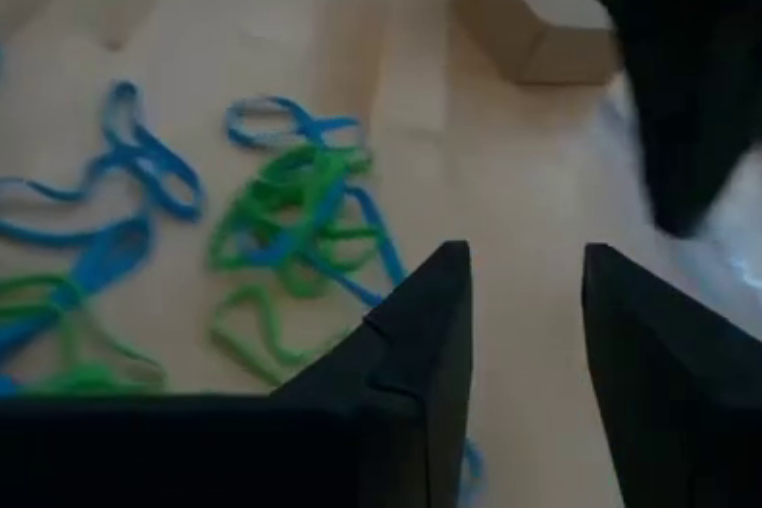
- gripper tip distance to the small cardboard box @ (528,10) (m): 0.336
